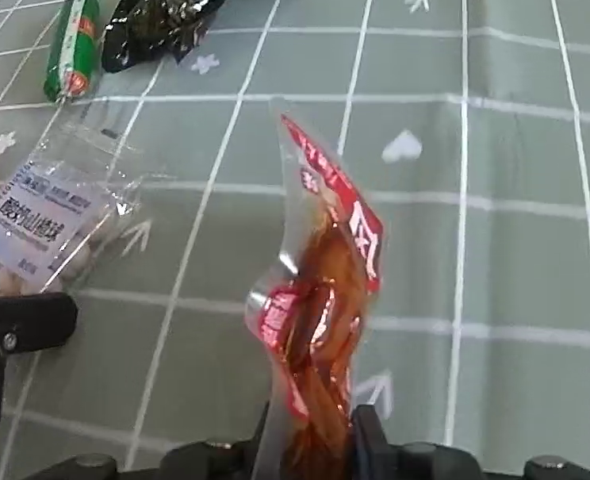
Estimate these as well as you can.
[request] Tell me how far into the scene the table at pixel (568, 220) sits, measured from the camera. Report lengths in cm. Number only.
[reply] 19.4
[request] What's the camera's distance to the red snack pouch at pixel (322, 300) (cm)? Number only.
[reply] 12.5
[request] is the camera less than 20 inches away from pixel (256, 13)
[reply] Yes.
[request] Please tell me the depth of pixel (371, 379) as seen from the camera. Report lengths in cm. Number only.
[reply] 17.4
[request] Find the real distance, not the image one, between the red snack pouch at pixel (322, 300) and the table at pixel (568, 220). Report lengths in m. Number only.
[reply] 0.115
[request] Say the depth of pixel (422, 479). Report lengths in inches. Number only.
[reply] 3.5
